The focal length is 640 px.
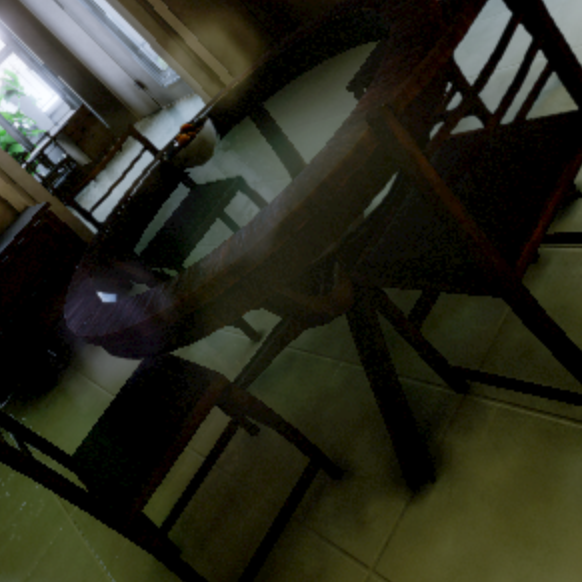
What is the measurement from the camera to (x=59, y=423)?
352 centimetres

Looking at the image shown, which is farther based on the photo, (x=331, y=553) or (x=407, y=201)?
(x=331, y=553)

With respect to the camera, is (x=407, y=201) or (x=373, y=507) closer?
(x=407, y=201)

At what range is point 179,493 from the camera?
2.40m

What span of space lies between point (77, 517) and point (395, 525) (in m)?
1.56

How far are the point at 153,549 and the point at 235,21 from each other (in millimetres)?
4624

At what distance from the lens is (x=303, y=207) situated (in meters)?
1.32

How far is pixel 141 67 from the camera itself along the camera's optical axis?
7.47 meters

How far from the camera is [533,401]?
173cm

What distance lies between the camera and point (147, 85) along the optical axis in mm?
7791

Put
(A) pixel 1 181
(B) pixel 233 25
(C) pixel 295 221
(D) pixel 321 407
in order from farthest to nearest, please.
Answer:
(B) pixel 233 25 → (A) pixel 1 181 → (D) pixel 321 407 → (C) pixel 295 221

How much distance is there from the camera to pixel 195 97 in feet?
23.4

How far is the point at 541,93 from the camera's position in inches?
99.9

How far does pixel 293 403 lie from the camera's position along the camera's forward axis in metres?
2.31

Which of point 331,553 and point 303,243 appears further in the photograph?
point 331,553

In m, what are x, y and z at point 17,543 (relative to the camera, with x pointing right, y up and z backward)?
(-1.25, -1.12, -2.94)

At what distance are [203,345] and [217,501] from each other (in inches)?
35.3

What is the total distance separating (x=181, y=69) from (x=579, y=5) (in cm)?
310

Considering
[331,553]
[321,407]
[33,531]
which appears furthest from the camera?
[33,531]

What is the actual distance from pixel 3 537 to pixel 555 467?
2.55 metres

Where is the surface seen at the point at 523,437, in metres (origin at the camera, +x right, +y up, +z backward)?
(0.51, -0.31, -1.69)

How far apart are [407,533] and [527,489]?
300 mm

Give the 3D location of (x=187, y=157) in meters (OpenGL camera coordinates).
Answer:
(-0.32, 0.41, -1.87)
